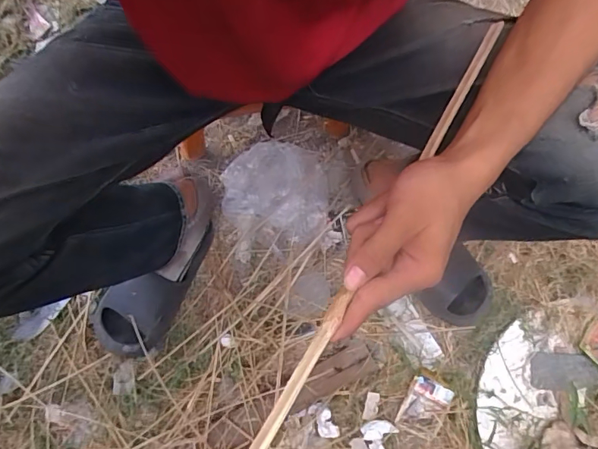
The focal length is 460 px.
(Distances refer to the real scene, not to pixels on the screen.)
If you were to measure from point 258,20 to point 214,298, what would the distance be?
1.779ft

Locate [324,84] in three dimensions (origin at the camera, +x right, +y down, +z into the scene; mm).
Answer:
(29, -158, 520)

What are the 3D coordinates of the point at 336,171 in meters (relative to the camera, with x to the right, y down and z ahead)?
(0.071, -0.102, 0.876)

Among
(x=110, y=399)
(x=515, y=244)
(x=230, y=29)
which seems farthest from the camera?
(x=515, y=244)

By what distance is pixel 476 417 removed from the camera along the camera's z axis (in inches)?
30.11

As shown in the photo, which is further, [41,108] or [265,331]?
[265,331]

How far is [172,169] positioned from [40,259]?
0.456 metres

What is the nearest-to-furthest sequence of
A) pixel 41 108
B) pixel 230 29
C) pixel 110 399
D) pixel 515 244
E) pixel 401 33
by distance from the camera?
pixel 230 29 → pixel 41 108 → pixel 401 33 → pixel 110 399 → pixel 515 244

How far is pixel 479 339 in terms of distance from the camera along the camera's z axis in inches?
31.54

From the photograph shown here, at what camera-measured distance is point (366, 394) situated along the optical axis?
78.6cm

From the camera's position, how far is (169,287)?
78.9 cm

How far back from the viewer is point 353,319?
0.322 meters

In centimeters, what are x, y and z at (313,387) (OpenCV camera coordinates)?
(2.5, 27.4, 77.1)

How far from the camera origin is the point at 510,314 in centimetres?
80.4

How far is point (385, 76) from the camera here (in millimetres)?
507

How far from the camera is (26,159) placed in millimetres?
397

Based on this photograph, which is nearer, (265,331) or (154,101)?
(154,101)

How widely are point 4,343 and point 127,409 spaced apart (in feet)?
0.780

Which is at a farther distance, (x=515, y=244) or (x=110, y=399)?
(x=515, y=244)

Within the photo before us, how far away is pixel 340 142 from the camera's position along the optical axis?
34.35 inches

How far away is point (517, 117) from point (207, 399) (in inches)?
24.99

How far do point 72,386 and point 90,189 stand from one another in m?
0.472

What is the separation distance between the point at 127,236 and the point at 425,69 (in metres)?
0.416
